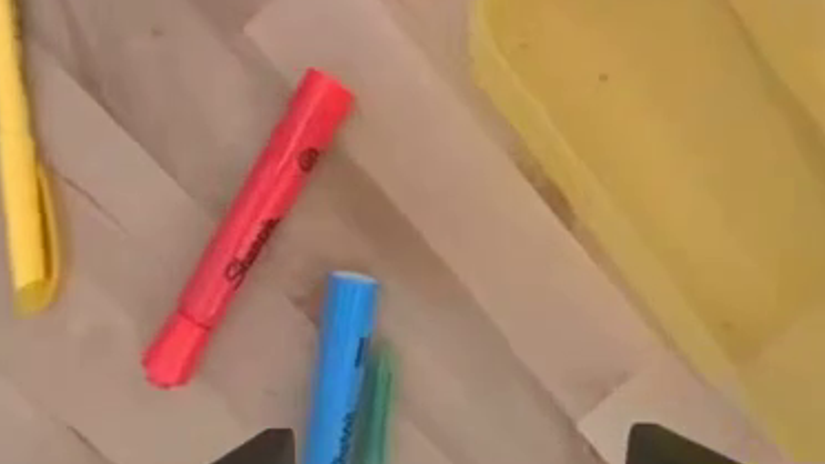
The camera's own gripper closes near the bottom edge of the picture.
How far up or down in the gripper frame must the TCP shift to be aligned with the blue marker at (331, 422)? Down: 6.6 centimeters
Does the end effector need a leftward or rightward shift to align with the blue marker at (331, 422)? Left
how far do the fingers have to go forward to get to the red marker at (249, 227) 14.1 centimeters
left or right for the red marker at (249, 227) Left
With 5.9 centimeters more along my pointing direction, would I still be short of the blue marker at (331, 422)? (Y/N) Y
